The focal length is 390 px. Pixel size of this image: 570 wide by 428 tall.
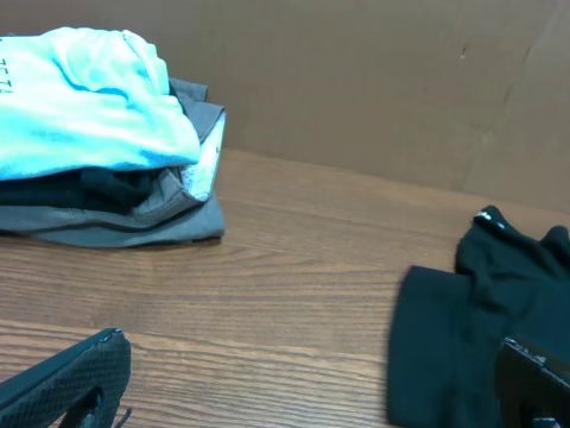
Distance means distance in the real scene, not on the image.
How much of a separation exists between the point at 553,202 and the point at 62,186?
2.470 ft

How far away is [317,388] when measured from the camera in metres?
0.277

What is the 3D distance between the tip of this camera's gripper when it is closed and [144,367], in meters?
0.211

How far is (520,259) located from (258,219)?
0.342 meters

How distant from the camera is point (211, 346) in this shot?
29.1cm

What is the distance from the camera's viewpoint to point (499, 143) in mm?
606

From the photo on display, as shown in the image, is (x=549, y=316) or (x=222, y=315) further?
(x=549, y=316)

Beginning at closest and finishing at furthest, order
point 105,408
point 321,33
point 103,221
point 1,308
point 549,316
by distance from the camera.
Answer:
point 105,408 → point 1,308 → point 103,221 → point 549,316 → point 321,33

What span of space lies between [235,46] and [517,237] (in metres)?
0.462

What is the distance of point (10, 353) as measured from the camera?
259mm

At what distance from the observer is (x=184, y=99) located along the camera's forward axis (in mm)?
504

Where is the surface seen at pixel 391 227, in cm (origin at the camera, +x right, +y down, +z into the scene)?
(14.0, 1.8, 49.7)

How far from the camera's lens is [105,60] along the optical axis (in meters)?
0.366

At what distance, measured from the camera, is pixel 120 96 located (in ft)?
1.143

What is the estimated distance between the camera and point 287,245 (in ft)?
1.374

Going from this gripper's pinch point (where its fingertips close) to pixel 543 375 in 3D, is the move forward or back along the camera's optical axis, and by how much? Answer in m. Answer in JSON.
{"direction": "back", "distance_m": 0.023}

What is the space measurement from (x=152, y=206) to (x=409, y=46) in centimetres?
41.1

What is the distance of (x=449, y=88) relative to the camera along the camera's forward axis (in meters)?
0.559

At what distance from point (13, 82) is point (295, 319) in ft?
0.973

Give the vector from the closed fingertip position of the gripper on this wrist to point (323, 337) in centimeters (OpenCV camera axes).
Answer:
(2.6, 6.8, 22.3)

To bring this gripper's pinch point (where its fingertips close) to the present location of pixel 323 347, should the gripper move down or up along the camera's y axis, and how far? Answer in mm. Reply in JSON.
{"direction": "down", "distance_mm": 73}

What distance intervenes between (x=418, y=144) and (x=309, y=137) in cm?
17.7

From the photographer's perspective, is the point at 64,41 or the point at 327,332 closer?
the point at 327,332

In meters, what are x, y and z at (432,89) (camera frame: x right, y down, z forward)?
(0.221, -0.186, 0.560)

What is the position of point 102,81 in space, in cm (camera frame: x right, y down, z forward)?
(-15.9, -11.6, 35.1)

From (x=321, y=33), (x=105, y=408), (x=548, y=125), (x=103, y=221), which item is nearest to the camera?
(x=105, y=408)
